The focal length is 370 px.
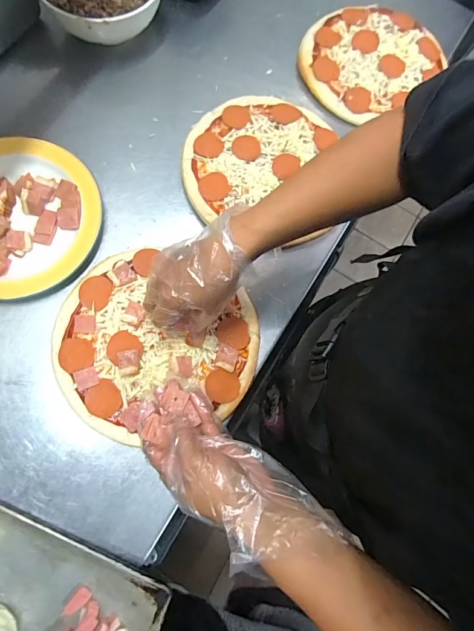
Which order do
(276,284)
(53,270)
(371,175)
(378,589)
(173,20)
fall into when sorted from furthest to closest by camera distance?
(173,20)
(276,284)
(53,270)
(371,175)
(378,589)

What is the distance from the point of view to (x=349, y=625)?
29.4 centimetres

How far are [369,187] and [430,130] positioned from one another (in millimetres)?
64

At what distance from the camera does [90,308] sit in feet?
1.532

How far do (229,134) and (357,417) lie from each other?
18.13 inches

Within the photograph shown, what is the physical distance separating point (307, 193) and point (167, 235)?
238mm

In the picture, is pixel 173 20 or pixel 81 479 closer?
pixel 81 479

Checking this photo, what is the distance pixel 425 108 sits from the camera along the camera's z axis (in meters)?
0.331

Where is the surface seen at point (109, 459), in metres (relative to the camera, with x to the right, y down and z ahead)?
(-0.162, 0.179, 0.455)

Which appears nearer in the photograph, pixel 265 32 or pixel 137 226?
pixel 137 226

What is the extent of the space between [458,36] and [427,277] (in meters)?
0.826

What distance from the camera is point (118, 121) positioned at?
55.5cm

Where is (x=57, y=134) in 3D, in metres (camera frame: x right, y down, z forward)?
(-0.286, -0.288, 0.543)

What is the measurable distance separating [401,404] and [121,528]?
36.5cm

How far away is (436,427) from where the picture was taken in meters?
0.236

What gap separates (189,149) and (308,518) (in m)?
0.494

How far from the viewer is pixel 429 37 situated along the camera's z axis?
2.212 ft

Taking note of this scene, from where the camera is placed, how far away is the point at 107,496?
17.50 inches

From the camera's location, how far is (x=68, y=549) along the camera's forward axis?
42.0 centimetres

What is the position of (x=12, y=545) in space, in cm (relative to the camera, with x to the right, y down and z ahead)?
(-26.0, 26.5, 41.3)

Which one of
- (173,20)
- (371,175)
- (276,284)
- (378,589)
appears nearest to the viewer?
(378,589)

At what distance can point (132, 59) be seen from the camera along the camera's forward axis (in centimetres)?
58.9

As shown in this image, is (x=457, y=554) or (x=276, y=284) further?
(x=276, y=284)
